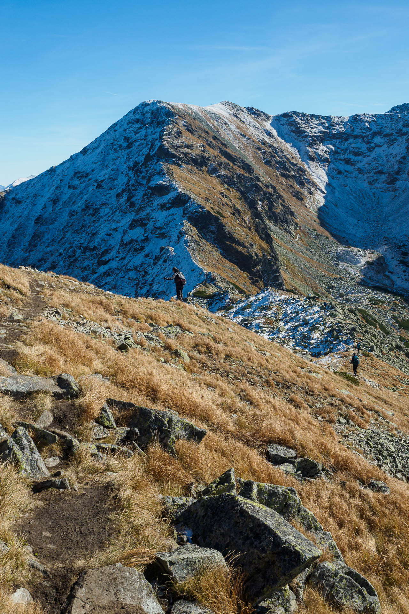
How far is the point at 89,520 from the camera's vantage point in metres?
3.54

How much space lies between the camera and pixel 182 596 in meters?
3.04

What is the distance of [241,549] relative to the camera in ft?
11.4

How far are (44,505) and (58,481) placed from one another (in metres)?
0.31

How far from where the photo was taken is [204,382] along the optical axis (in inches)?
429

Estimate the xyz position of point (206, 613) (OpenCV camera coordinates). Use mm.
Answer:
(21, 2729, 2877)

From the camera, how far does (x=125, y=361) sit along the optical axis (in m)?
9.05

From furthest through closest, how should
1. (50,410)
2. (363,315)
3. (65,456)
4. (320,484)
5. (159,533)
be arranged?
(363,315), (320,484), (50,410), (65,456), (159,533)

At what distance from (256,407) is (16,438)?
7501 mm

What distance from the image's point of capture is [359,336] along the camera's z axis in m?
35.3

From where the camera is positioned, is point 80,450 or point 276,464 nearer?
point 80,450

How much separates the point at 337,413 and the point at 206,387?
576 centimetres

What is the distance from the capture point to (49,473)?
4.13 meters

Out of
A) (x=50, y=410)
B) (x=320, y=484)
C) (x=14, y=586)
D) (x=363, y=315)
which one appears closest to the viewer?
(x=14, y=586)

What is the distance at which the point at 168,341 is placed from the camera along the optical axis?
1352 centimetres

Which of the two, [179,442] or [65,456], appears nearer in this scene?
[65,456]

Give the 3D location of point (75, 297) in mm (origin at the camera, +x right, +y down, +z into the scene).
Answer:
(-5983, -451, 14930)

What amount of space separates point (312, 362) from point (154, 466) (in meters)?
23.7

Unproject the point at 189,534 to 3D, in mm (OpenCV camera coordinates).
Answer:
(-185, 2712, 3848)

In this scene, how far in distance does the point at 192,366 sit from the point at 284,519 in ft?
28.0

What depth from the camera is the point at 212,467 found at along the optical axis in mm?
5520

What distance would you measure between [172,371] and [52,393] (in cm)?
477

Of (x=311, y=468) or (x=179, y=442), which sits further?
(x=311, y=468)
